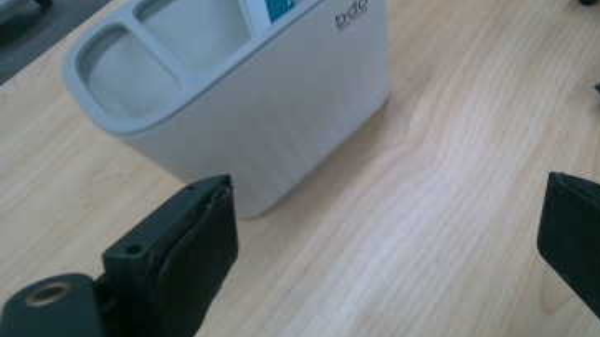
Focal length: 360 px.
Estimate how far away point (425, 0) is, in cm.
29.8
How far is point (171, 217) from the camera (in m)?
0.073
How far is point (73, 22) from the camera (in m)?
1.347
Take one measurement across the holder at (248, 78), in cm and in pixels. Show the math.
True size ≈ 17.0 cm
Opposite edges: (71, 94), (387, 94)
Apparent size = 387 - 71 = 316 px
